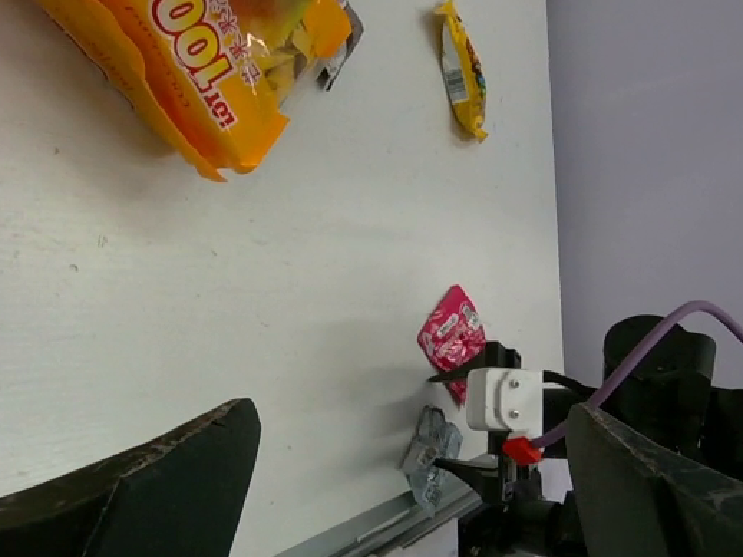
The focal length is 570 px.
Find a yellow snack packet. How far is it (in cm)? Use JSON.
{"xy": [464, 78], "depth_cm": 55.3}
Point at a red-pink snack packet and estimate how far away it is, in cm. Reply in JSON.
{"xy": [451, 338], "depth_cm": 55.1}
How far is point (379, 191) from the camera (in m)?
0.474
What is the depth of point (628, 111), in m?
0.805
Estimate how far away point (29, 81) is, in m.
0.259
